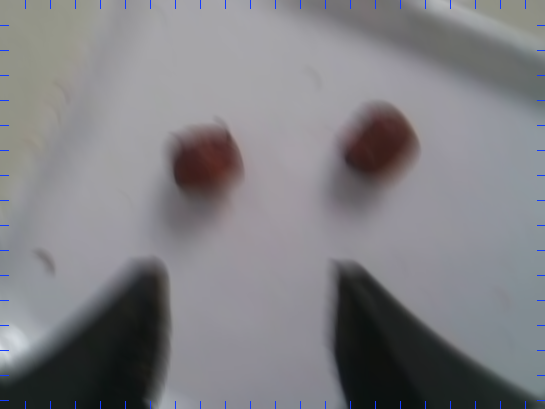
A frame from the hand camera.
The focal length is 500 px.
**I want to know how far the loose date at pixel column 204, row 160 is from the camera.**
0.175 meters

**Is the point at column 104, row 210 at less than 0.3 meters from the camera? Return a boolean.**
true

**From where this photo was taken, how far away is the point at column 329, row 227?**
0.195 meters

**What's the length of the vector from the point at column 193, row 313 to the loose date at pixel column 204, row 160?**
0.061 meters

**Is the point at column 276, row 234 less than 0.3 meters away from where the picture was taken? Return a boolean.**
true

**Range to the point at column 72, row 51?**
0.198 meters

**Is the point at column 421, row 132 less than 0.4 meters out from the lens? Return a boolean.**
true

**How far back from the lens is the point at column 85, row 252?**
0.199 meters

